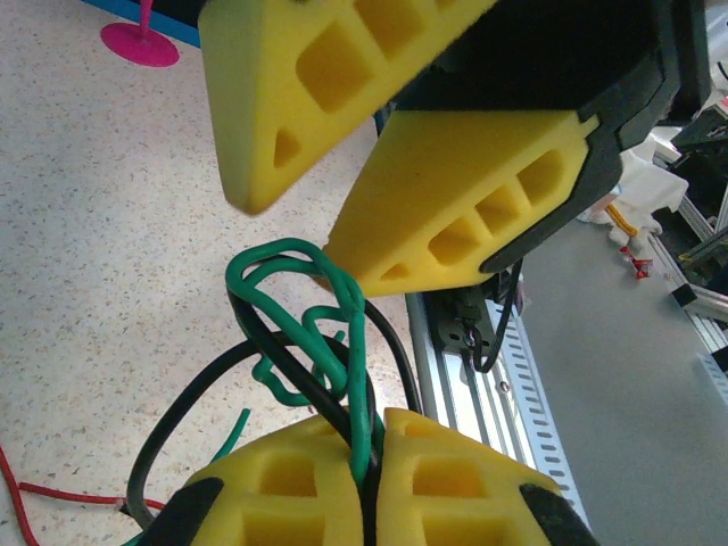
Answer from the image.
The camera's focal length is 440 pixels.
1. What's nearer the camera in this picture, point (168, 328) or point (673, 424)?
Point (168, 328)
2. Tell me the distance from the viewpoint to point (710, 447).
49 cm
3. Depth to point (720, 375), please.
60 cm
